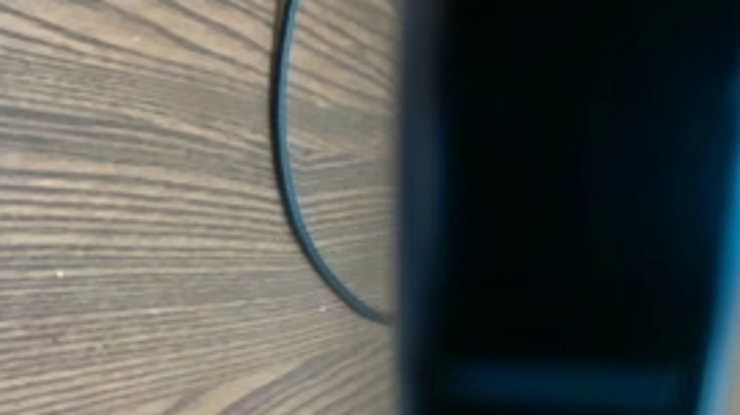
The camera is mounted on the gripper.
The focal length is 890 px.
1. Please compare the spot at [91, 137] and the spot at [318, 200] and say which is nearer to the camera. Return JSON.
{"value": "spot at [91, 137]"}
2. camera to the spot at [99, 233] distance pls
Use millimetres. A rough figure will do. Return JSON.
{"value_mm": 267}
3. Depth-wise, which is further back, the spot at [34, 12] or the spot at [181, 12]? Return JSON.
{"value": "spot at [181, 12]"}
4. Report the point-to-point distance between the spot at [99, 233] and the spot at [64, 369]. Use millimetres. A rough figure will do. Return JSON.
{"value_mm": 40}
